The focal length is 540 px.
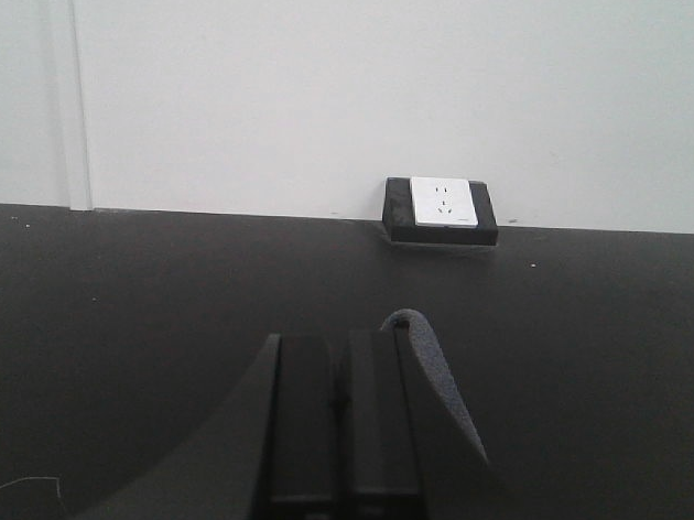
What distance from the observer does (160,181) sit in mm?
770

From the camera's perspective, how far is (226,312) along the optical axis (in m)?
0.527

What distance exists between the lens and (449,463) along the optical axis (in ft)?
0.259

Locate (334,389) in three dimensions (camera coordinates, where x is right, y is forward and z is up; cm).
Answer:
(-0.2, 9.9, -2.3)

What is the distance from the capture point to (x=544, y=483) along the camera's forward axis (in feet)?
1.166

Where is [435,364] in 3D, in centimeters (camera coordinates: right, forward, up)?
(7.0, 43.5, -8.2)

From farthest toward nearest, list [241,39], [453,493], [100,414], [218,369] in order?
[241,39] → [218,369] → [100,414] → [453,493]

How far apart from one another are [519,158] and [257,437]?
79.1 centimetres

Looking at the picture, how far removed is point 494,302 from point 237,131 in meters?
0.419

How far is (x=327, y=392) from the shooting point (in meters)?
0.098

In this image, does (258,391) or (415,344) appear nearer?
(258,391)

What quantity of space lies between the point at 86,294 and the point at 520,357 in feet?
1.376

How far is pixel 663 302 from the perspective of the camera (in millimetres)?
631

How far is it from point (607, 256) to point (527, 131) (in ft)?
0.681

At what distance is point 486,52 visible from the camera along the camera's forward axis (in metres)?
0.741

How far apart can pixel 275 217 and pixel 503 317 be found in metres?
0.375

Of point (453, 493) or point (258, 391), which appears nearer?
point (453, 493)

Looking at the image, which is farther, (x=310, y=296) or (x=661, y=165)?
(x=661, y=165)

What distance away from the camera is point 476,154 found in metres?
0.796

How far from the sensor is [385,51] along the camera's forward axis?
72.9cm

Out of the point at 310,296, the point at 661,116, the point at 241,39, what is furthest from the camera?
the point at 661,116

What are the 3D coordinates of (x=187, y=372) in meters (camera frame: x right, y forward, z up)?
(-0.126, 0.431, -0.089)

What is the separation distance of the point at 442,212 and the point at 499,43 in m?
0.244
